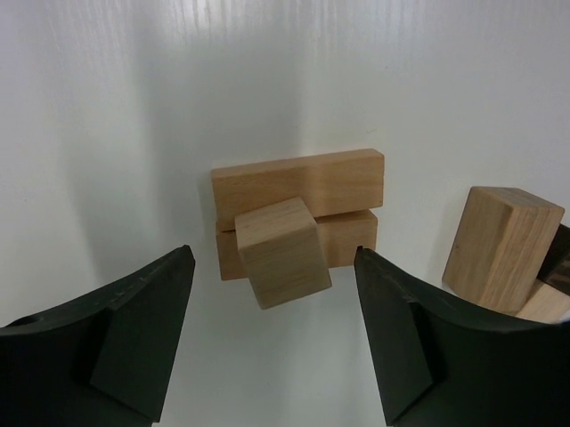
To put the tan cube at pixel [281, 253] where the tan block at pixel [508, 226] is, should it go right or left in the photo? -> Right.
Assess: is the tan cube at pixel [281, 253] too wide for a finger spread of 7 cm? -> No.
